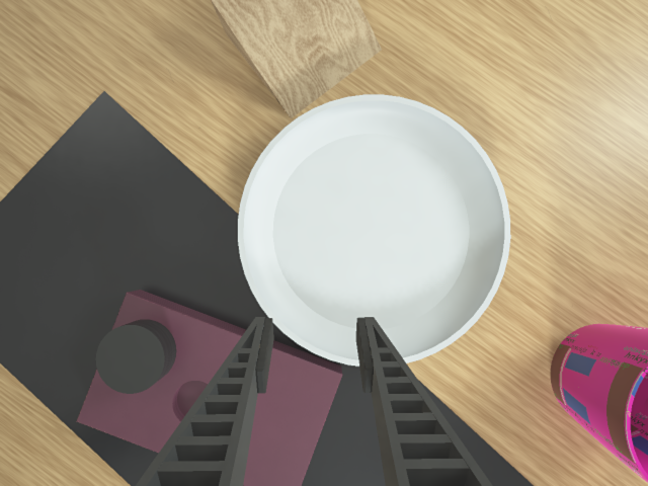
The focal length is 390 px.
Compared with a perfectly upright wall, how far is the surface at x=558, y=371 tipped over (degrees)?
7°
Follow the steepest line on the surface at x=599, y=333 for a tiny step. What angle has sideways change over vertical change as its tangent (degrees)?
7°
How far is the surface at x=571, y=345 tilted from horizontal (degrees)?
83°
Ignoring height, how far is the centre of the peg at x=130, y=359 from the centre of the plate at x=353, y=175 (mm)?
193 mm
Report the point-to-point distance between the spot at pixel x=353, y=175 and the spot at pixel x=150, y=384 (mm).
212 mm
